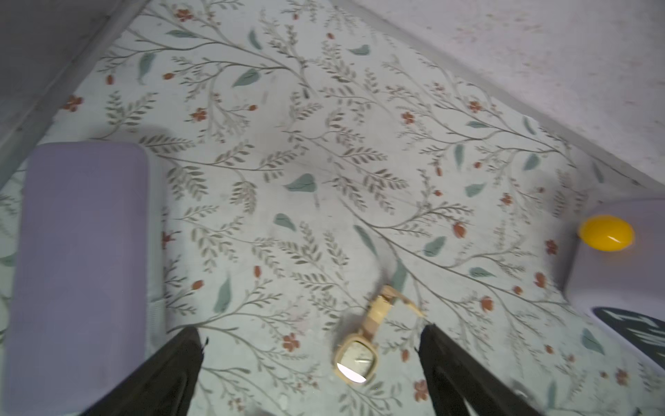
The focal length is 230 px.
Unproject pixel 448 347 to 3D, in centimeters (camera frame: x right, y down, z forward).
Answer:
(4.4, 4.4, 7.8)

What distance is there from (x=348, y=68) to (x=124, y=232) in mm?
251

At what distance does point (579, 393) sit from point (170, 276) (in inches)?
15.42

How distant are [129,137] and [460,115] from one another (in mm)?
341

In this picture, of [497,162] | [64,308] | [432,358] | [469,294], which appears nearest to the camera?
[432,358]

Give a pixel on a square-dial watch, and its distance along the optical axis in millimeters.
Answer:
(353, 359), 199 millimeters

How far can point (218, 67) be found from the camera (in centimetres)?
23.6

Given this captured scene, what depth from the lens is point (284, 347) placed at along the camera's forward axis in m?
0.197

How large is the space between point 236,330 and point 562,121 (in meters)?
0.446

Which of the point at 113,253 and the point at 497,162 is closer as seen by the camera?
the point at 113,253

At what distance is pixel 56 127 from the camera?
20.7cm

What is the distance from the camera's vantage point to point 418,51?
0.276 m

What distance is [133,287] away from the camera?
0.165 meters

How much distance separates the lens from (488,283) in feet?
0.757

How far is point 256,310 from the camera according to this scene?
7.86 inches

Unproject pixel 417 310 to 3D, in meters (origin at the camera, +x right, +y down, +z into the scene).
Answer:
(0.093, 0.091, 0.216)

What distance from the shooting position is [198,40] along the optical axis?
239 mm

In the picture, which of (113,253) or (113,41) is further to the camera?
(113,41)
